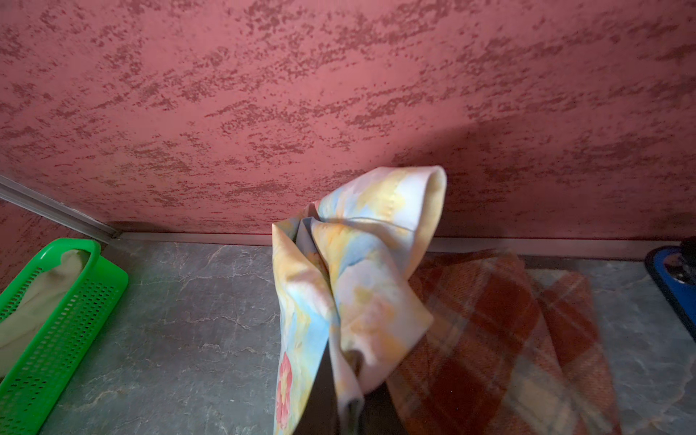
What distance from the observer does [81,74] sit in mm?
229

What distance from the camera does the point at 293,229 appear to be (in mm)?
179

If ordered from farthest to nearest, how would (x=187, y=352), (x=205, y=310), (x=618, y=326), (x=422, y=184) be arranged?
(x=205, y=310) → (x=187, y=352) → (x=618, y=326) → (x=422, y=184)

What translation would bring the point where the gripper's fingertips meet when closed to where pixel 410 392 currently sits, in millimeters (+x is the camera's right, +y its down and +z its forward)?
(65, 112, 140)

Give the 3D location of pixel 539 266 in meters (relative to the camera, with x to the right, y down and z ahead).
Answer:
(0.221, 0.059, 0.276)

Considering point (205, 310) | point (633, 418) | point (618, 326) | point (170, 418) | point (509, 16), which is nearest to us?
point (509, 16)

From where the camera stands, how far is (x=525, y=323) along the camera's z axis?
8.23 inches

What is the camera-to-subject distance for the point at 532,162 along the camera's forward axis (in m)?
0.212

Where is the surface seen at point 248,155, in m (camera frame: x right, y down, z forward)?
(-0.110, -0.061, 0.282)

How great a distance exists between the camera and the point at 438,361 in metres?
0.237

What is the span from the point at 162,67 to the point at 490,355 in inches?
14.41

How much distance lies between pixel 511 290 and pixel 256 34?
0.285 meters

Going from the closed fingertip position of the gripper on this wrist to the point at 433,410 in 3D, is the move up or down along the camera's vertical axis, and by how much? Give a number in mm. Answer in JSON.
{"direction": "down", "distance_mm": 119}

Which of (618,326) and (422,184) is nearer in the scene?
(422,184)

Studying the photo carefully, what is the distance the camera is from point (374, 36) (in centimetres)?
15.5

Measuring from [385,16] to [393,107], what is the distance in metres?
0.060

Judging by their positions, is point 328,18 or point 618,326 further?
point 618,326

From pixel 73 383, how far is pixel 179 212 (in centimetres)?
34.6

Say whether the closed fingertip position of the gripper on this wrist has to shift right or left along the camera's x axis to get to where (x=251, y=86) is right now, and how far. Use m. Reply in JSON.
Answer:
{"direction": "left", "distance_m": 0.076}

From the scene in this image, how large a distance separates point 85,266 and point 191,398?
0.373 m

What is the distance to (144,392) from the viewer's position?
1.267 feet

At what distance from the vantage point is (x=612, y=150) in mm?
189

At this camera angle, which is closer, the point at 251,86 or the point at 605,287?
the point at 251,86

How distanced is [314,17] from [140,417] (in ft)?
1.768

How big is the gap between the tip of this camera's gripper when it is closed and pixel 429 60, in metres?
0.169

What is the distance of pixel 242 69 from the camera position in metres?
0.192

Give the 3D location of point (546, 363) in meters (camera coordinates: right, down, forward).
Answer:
(0.158, 0.111, 0.190)
